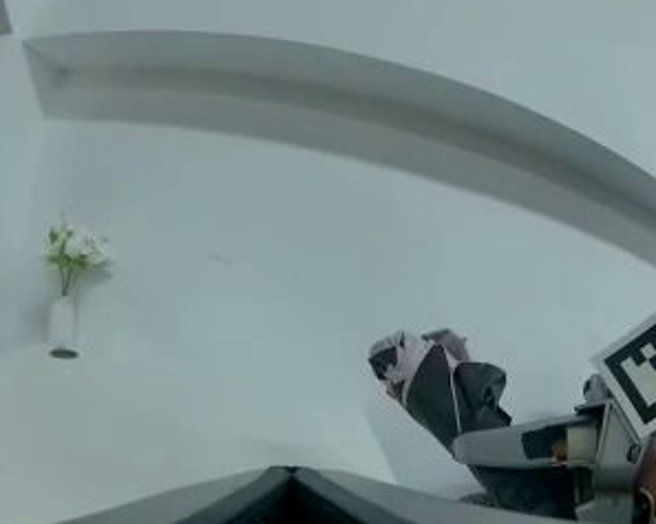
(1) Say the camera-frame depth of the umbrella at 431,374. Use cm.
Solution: ~29.4 centimeters
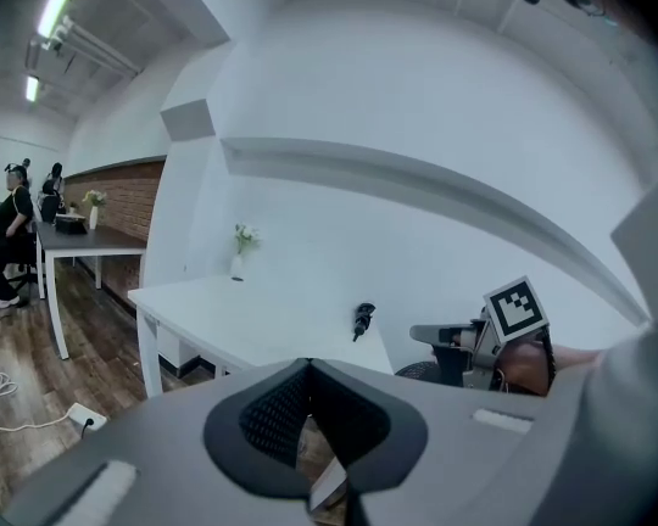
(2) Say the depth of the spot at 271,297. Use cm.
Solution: ~76.1 centimeters
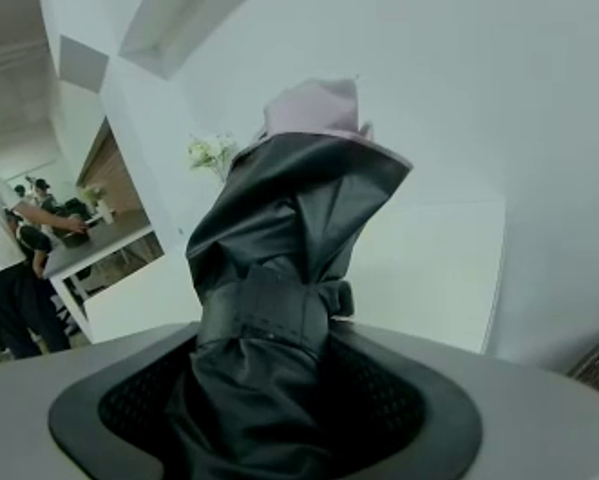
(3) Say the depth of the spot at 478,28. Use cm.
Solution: ~30.5 centimeters
